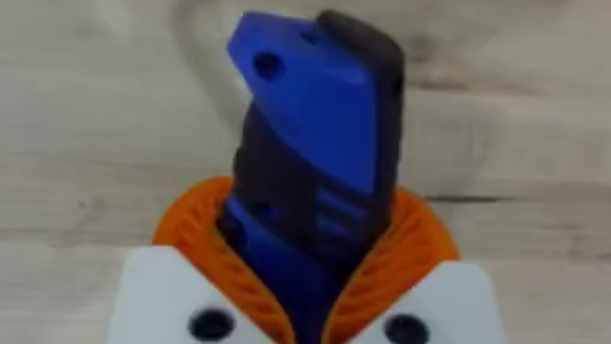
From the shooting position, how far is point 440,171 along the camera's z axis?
327 millimetres

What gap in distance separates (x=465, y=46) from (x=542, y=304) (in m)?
0.15

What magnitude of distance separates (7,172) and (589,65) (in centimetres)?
31.4

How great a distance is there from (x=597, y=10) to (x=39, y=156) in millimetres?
303

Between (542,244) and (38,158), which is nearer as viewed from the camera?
(38,158)

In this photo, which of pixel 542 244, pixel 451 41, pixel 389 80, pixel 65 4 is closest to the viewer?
pixel 389 80

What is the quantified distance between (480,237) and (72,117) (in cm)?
23.0

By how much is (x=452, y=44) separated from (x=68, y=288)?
24.2 cm

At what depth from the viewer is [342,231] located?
0.17 metres

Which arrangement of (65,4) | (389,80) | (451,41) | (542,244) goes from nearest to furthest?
(389,80) < (65,4) < (451,41) < (542,244)

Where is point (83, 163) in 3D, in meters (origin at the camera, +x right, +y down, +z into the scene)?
(-0.116, -0.005, 0.306)

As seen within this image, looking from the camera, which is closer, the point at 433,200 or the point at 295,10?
the point at 295,10

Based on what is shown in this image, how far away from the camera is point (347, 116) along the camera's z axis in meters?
0.16

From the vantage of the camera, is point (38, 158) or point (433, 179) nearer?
point (38, 158)

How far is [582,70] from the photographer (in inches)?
12.78

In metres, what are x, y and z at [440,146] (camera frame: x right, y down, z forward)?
(0.073, -0.014, 0.324)

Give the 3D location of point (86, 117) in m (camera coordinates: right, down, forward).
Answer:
(-0.113, -0.028, 0.302)

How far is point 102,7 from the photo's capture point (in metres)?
0.29

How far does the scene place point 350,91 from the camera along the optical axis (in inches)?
6.11

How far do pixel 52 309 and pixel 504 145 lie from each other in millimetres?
261

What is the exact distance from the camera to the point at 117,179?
30.9 cm

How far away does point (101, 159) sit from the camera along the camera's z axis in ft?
1.01

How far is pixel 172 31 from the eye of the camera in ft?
0.98
